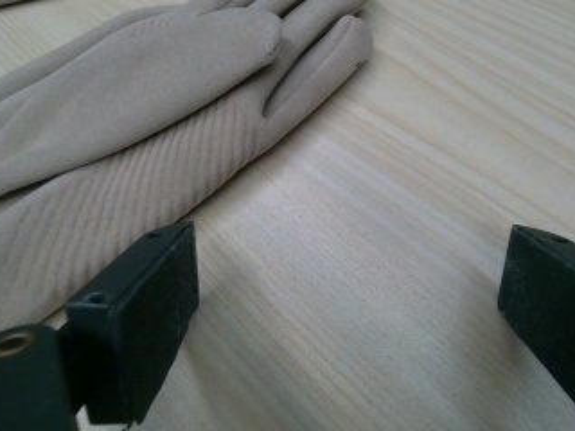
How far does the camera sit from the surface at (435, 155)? The surface at (435, 155) lies at roughly 12.7 centimetres from the camera.
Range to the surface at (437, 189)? The surface at (437, 189) appears at a camera distance of 12.1 centimetres.
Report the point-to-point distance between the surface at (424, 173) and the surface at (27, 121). The vector from the surface at (424, 173) to the surface at (27, 121) has a length of 12.4 centimetres.
